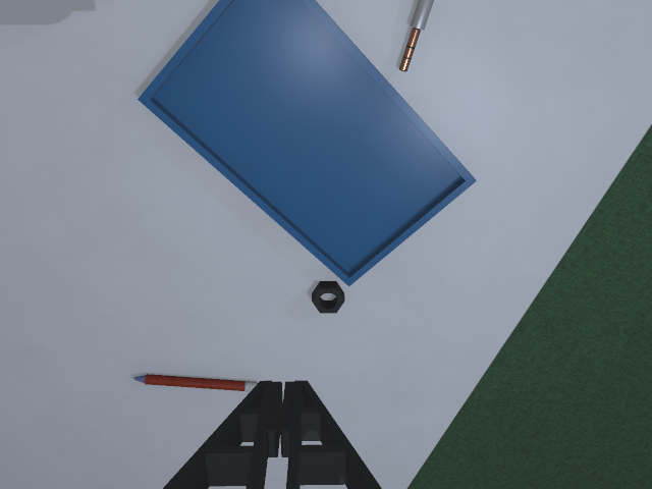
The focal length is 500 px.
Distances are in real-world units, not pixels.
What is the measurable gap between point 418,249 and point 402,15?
18.7cm

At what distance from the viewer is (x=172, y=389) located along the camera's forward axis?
1.671 ft

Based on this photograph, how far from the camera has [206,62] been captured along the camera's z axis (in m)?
0.366

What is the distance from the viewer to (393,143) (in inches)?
15.48

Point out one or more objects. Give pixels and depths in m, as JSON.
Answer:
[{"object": "pen", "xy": [196, 382], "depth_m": 0.494}, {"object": "nut", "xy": [328, 305], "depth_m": 0.456}, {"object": "plug", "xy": [416, 31], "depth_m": 0.352}, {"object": "tray", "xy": [307, 130], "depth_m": 0.389}]

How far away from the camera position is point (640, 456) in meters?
1.571

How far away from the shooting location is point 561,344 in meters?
1.374

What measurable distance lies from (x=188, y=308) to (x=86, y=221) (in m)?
0.116

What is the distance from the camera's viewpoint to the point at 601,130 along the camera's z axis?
393mm

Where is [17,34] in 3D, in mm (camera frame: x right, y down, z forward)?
(-220, -150, 360)

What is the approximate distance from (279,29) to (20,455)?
526 millimetres

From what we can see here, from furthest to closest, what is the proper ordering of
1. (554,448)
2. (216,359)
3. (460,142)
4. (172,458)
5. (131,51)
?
(554,448) > (172,458) > (216,359) > (460,142) > (131,51)

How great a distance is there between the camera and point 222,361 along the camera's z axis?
0.493 metres

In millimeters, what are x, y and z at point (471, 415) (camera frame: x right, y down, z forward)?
(430, 505, 1489)

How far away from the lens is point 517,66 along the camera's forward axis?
0.371 metres

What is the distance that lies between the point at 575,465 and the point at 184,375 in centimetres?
153.4

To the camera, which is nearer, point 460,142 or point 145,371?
point 460,142
